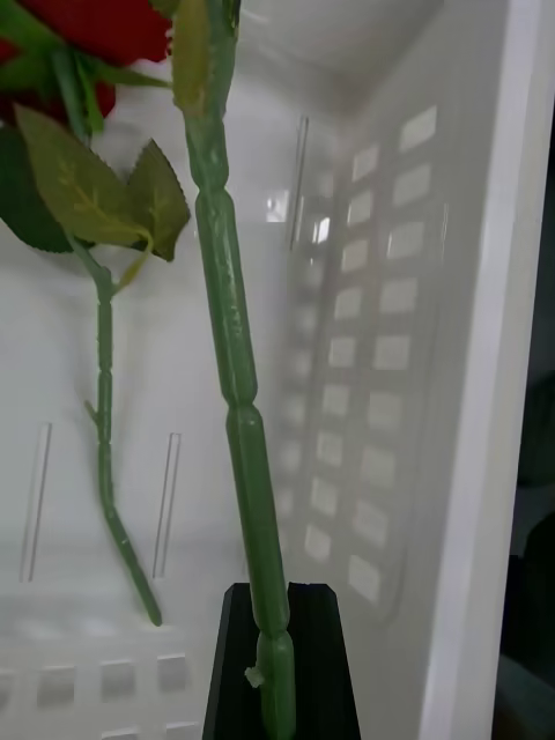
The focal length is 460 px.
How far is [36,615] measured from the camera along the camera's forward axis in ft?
0.671

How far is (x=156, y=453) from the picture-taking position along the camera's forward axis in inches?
8.73

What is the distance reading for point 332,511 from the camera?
0.728ft

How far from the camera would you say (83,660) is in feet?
0.679

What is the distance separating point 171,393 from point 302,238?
0.356ft

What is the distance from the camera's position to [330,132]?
0.251 meters

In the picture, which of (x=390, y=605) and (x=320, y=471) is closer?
(x=390, y=605)

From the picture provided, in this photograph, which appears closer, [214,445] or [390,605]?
[390,605]

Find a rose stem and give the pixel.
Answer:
[231, 348]

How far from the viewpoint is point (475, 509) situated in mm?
165

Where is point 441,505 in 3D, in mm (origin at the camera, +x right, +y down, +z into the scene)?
(62, 49, 165)

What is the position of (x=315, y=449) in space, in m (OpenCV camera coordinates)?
(0.023, 0.041, 0.241)

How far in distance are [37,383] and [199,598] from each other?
13.2cm

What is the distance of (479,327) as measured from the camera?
0.164 meters

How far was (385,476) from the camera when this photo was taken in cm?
19.2

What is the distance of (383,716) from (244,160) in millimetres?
256

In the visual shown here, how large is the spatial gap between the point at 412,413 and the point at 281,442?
0.266 feet
